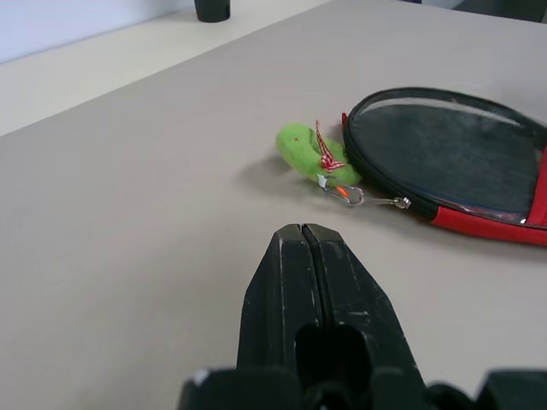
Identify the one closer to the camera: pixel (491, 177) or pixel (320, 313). Pixel (320, 313) is closer to the camera.
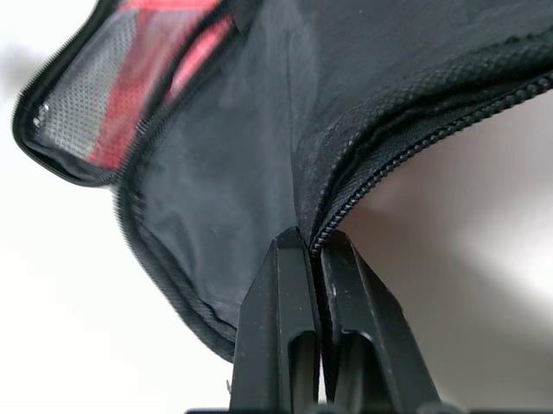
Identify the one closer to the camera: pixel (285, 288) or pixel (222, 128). Pixel (285, 288) is closer to the camera.
